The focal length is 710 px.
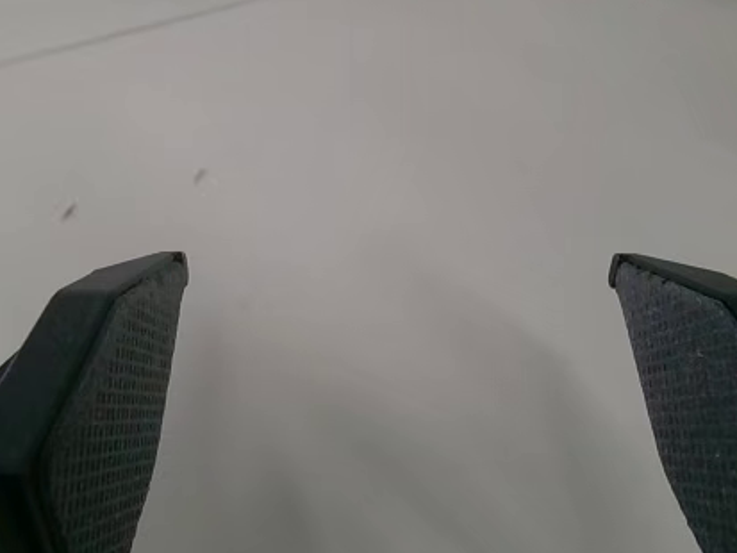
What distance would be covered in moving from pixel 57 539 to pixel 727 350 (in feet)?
0.22

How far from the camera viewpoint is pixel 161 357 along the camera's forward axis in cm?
9.3

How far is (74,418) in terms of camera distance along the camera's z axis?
0.212 ft

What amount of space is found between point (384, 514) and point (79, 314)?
72 mm

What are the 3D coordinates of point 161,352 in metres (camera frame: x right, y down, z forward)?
(-0.027, 0.010, 0.093)

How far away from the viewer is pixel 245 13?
25.7 centimetres

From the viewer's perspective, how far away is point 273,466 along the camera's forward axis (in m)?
0.13

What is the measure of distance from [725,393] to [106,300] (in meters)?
0.07

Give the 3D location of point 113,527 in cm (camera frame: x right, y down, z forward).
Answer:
(-2.7, 2.6, 7.4)

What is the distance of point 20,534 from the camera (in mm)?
61

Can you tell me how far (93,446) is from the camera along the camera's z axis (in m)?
0.07

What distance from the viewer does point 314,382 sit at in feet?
0.46

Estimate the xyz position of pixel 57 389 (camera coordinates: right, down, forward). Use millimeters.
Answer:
(-29, 10, 64)

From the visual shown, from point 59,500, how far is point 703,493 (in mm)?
68

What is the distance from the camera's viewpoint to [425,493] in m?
0.13

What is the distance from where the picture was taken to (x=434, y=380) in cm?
14.2
